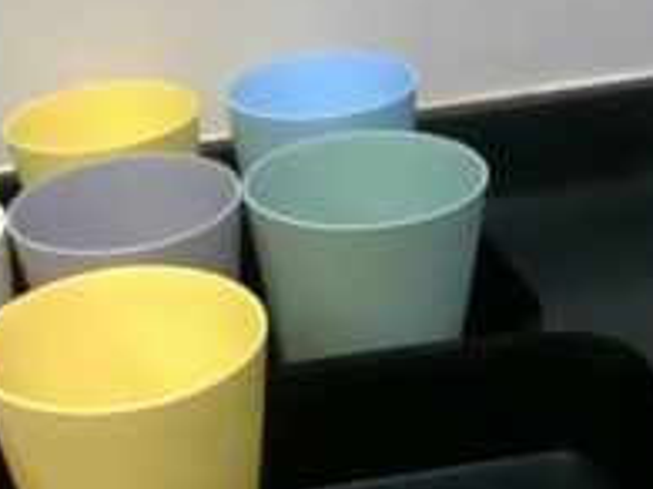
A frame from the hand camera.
The green cup at <370, 232> is how far from the camera? Reply in plain English.
Approximately 13.7 inches.
What's the depth to the surface at <463, 5>? Reply in plain English.
That's 22.1 inches.
Give me the range from the camera to the surface at <279, 142>. Reply in plain English.
The surface at <279, 142> sits about 16.9 inches away.
Does the surface at <35, 38> fall at a range of less than 9 inches from the camera? Answer yes or no.
no
If you stretched a string from the green cup at <370, 232> straight to the surface at <279, 142>, how long would it be? Reply in plain English.
Looks like 3.7 inches.
Can you tell me which is farther away, the surface at <316, 343> or the surface at <651, 175>? Reply in plain English.
The surface at <651, 175>, I'd say.
